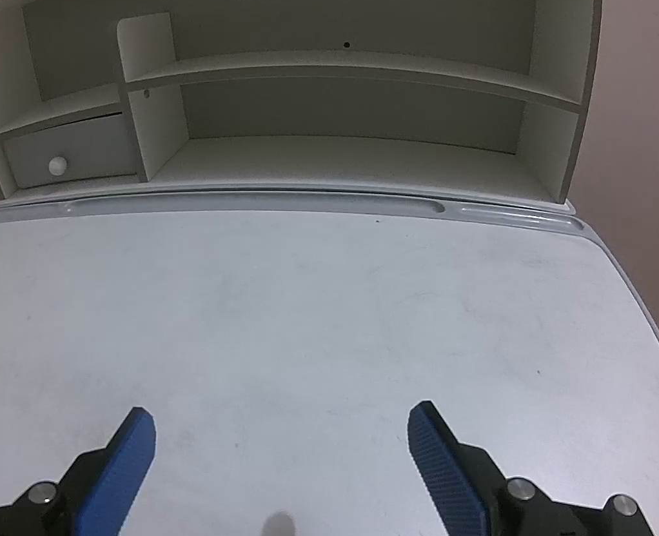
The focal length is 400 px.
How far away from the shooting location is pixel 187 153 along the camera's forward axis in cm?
48.9

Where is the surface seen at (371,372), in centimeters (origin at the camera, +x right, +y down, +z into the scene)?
(2.5, 6.0, 22.3)

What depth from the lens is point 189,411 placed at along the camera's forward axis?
7.75 inches

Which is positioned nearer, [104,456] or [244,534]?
[104,456]

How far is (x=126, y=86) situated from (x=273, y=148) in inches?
7.93

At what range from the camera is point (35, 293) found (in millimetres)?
270

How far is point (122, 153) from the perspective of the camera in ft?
1.365

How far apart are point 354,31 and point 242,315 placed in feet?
1.284

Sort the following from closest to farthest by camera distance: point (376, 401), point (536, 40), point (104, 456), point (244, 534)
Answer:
point (104, 456)
point (244, 534)
point (376, 401)
point (536, 40)

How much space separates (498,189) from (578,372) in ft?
0.827

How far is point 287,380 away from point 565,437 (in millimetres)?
169

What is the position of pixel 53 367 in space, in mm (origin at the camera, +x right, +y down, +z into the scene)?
(-183, 63, 212)

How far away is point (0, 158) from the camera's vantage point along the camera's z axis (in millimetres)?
404

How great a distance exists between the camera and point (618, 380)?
0.706 ft

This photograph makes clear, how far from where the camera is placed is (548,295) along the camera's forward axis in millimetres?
281

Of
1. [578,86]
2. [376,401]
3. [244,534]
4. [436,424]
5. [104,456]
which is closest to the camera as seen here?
[104,456]

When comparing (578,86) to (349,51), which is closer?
(578,86)

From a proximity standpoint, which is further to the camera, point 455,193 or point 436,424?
point 455,193

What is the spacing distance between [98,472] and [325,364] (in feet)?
0.548

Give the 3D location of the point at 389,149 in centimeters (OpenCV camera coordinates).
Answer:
(7.9, -15.2, 49.4)

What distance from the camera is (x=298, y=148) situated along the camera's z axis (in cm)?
49.4

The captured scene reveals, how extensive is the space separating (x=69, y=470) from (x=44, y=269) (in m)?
0.311

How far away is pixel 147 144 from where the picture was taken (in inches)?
16.26
